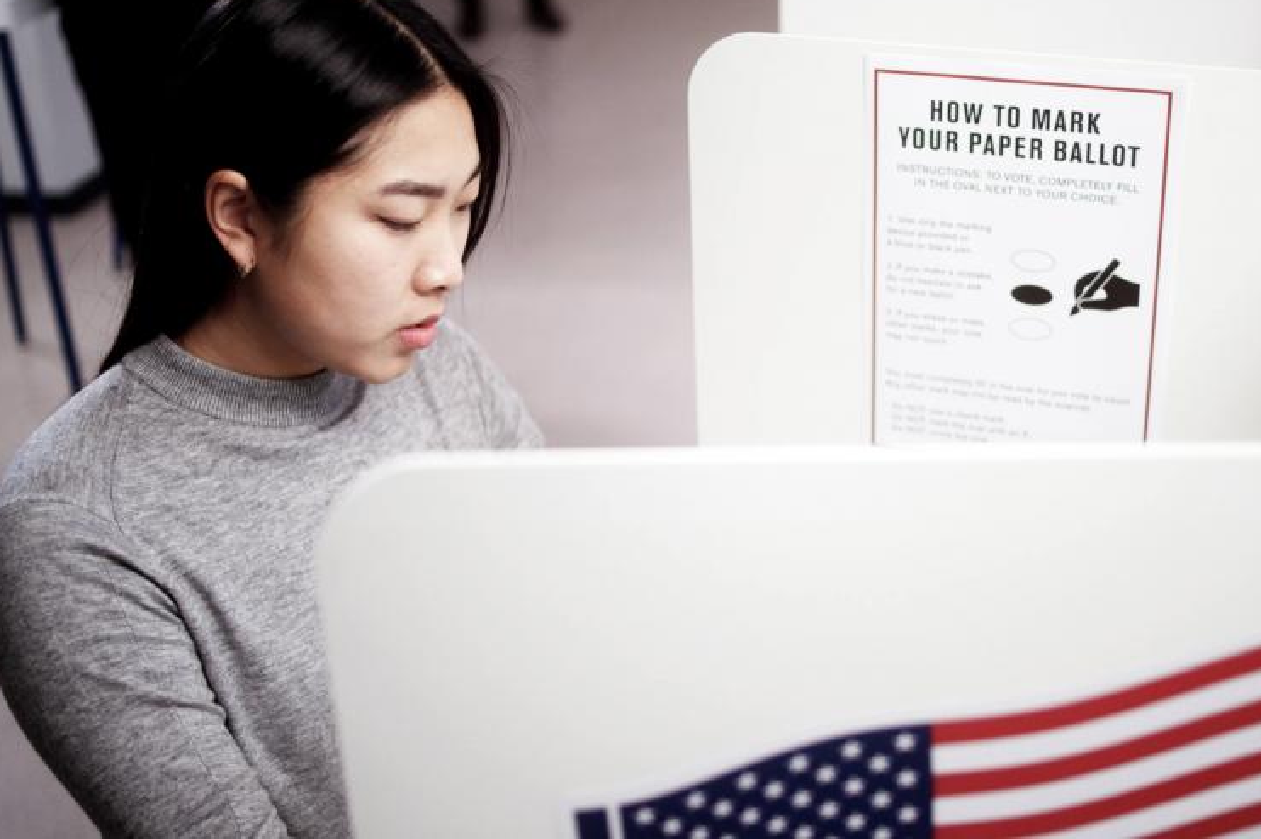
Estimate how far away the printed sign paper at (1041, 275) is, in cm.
107.7
